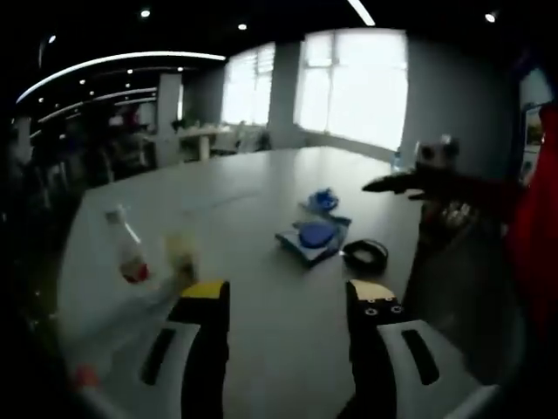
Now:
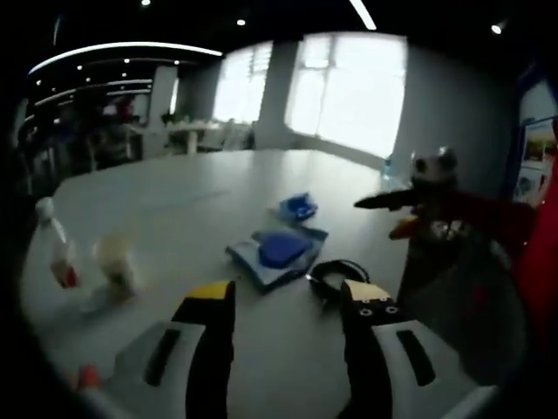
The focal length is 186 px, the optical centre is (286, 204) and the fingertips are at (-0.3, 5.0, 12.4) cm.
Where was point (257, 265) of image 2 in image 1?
[300, 246]
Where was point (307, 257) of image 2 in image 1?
[337, 239]
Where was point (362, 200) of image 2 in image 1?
[368, 185]
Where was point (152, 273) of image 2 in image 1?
[211, 263]
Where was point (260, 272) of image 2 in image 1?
[304, 251]
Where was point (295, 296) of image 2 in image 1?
[332, 268]
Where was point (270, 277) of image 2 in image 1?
[312, 254]
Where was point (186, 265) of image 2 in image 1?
[241, 253]
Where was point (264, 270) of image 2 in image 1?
[306, 250]
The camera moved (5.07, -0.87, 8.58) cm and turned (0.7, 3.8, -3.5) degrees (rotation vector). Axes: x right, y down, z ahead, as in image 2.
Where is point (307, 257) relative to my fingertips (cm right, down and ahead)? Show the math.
Same point in image 1: (337, 239)
Lens distortion: too large to triangulate
Estimated depth ≈ 36.8 cm
Right of the camera ≈ 4.2 cm
Down from the camera ≈ 10.7 cm
Offset = (right, down, depth) − fingertips = (4.2, 10.7, 36.8) − (-0.3, 5.0, 12.4) = (4.5, 5.7, 24.4) cm
If I closed now, would that point be between the fingertips? no
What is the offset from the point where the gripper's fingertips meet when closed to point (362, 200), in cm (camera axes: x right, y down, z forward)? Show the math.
Same point in image 1: (368, 185)
Lens distortion: small
Corrected for the turn = (368, 185) rotated by (-0.7, -3.8, 3.5) degrees = (354, 192)
Disparity in x = 354 − 362 = -8 px, too small to triangulate
Estimated depth ≈ 34.0 cm
Right of the camera ≈ 14.7 cm
Down from the camera ≈ -0.8 cm
Offset = (right, down, depth) − fingertips = (14.7, -0.8, 34.0) − (-0.3, 5.0, 12.4) = (15.0, -5.8, 21.6) cm
If I closed now, would that point be between the fingertips? no
